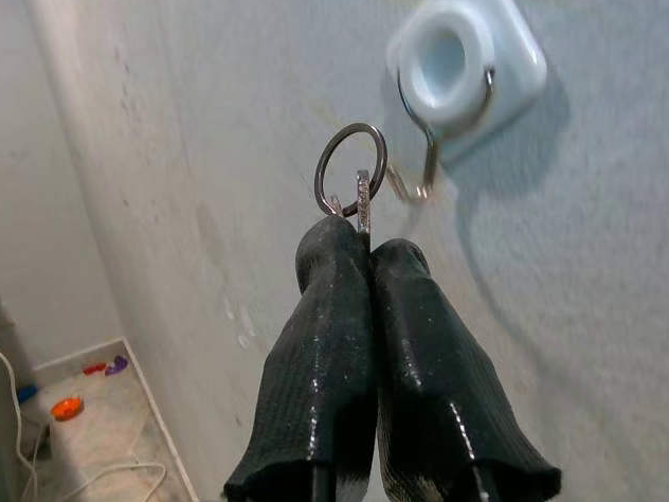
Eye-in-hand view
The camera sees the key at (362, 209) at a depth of 0.122 m.
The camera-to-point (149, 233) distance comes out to 0.578 m.
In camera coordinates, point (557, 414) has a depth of 0.133 m.
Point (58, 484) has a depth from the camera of 1.065 m.
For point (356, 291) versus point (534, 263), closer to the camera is point (356, 291).
